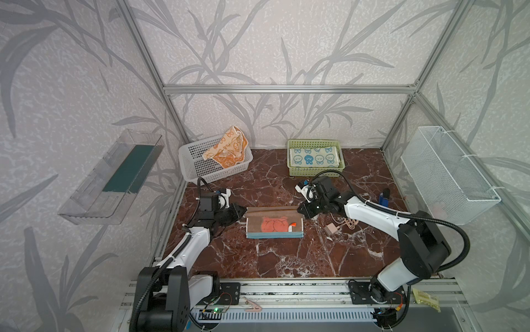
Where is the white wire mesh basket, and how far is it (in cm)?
(445, 190), 80.7 cm
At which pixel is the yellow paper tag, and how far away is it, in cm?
(421, 298), 73.5 cm
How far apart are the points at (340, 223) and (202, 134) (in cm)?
91.3
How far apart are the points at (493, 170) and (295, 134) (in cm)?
84.8
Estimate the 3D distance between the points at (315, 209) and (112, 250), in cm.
73.4
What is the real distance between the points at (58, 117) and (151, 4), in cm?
51.0
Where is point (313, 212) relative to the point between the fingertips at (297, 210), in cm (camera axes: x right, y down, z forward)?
5.0, -1.4, -9.5
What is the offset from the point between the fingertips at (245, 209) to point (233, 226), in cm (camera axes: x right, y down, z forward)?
-6.2, 9.2, 5.1
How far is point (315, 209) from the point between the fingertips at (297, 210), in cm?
12.5
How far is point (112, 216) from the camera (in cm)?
54.6
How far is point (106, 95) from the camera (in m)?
0.678
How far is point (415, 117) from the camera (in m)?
1.022
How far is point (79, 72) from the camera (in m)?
0.586
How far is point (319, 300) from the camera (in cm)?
74.7
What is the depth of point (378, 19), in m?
0.781
